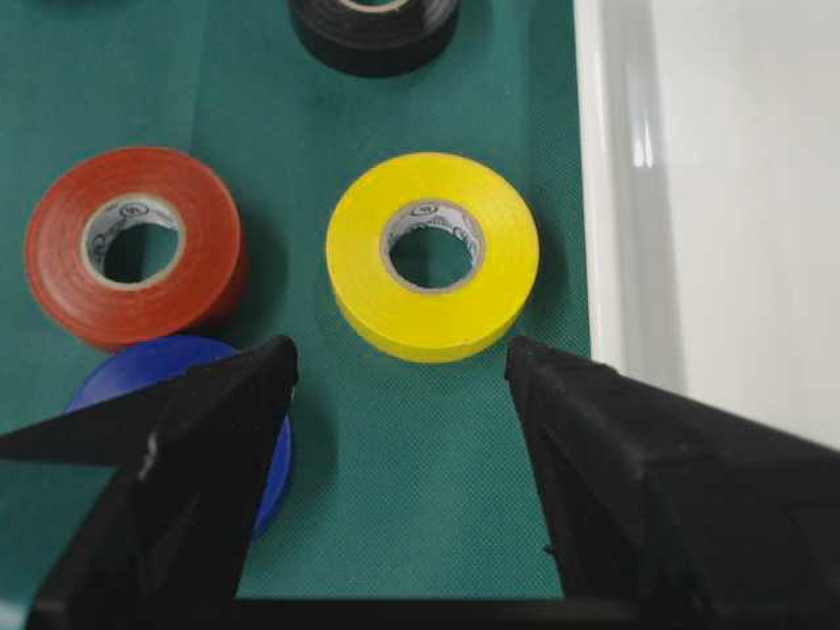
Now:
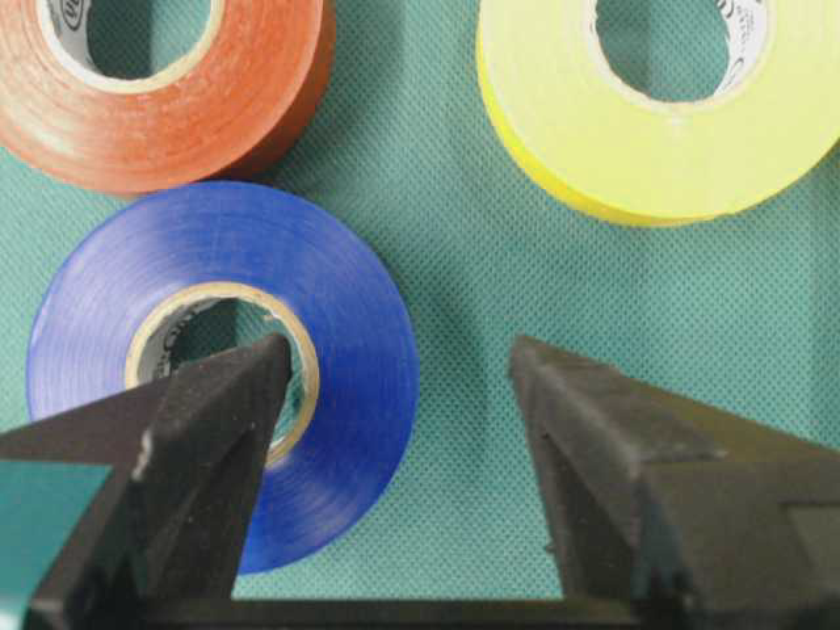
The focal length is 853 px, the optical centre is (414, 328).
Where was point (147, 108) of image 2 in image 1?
[138, 297]
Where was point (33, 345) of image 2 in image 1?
hidden
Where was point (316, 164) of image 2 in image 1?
[236, 333]
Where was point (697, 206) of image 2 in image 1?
[448, 342]
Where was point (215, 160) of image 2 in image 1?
[178, 323]
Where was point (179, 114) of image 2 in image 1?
[156, 300]
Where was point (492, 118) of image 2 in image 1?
[338, 304]
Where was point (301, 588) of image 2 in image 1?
hidden
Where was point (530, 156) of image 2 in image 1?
[355, 319]
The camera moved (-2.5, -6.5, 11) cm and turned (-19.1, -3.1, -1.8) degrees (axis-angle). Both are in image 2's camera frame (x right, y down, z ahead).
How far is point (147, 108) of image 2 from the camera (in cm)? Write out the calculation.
Same point in image 1: (138, 297)
Lens distortion: small
Corrected for the turn = (138, 297) rotated by (19.1, 3.1, 1.8) degrees = (176, -8)
Parallax in y = -8 − 108 = -116 px
Pixels from centre = -8 − 328 = -336 px
Depth = (focal length × move down − pixels from centre × move ahead) / parallax = (853 × (-6.5) − (-336) × 11) / (-116) = (-5544.5 − (-3696)) / (-116) = -1848.5 / (-116) = 15.9 cm
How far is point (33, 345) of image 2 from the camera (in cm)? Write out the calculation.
Same point in image 1: hidden, so can't triangulate
Depth by eye ≈ 15.9 cm
